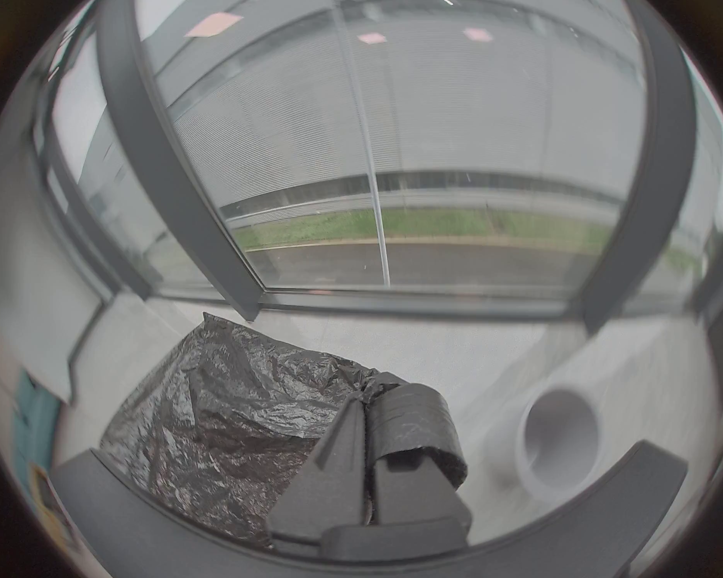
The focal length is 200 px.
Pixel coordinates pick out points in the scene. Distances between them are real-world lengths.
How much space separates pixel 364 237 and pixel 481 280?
42.7cm

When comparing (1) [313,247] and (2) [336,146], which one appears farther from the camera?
(1) [313,247]

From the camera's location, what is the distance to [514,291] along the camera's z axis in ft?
2.083

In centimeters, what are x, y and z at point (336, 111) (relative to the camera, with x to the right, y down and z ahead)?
(-6.0, -40.7, 36.6)

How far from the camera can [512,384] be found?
0.501 m

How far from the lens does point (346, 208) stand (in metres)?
0.553

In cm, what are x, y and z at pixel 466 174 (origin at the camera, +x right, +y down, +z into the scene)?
(25.7, -28.1, 41.6)

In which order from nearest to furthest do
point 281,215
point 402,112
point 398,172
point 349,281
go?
point 402,112 < point 398,172 < point 281,215 < point 349,281

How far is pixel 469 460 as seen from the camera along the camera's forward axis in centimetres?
39.2

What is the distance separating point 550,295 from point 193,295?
1854 mm

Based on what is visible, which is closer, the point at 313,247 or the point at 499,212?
the point at 499,212

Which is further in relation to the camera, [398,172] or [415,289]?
[415,289]

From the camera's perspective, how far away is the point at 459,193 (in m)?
0.456

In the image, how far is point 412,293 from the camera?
75.0 centimetres

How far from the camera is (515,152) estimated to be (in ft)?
1.123

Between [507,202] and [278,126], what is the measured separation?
0.627m

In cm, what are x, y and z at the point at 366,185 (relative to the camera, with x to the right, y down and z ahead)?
(1.4, -27.1, 49.2)

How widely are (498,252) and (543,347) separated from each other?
39.4 centimetres

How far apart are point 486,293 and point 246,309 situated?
97.6cm

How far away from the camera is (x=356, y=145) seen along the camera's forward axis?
1.380 ft

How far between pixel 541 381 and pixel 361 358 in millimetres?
618

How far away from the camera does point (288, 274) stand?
31.64 inches

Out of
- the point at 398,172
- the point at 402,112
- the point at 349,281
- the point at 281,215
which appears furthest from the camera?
the point at 349,281
